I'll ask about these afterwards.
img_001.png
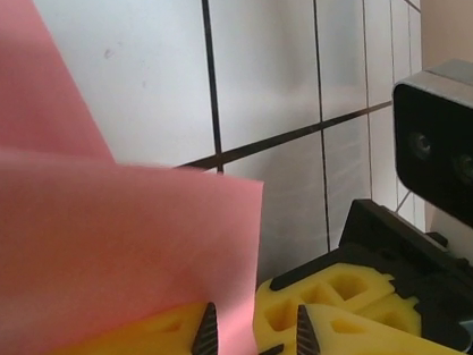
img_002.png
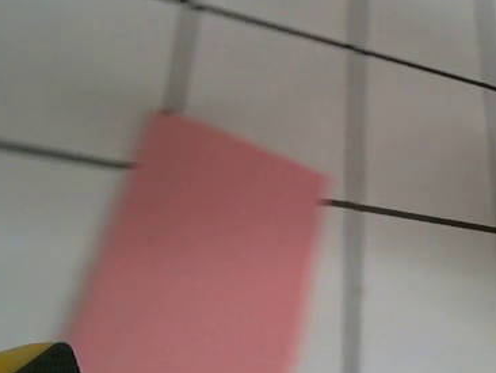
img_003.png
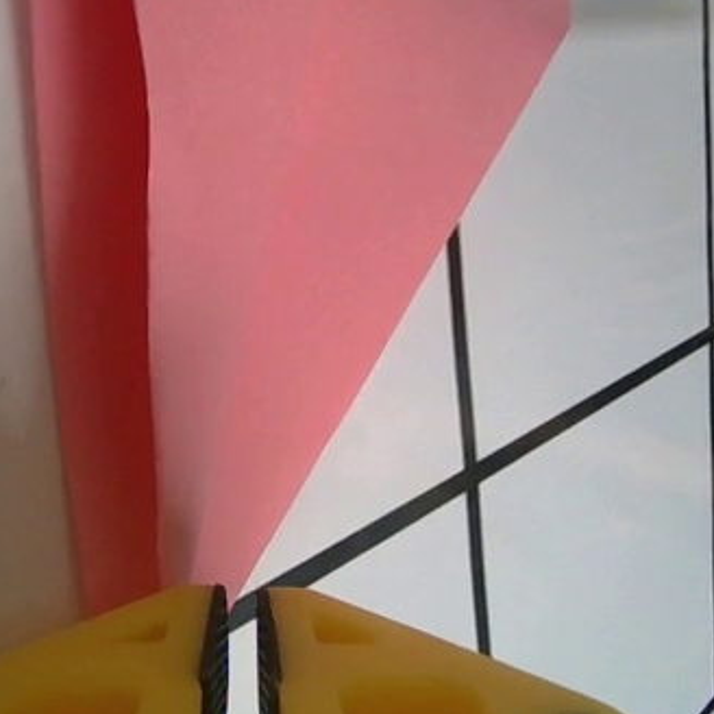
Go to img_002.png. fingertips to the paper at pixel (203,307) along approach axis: 119 millimeters.
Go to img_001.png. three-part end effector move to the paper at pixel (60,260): Left by 34 millimeters, up by 23 millimeters and back by 8 millimeters.
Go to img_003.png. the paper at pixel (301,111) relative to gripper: Right by 8 millimeters, up by 46 millimeters and forward by 44 millimeters.
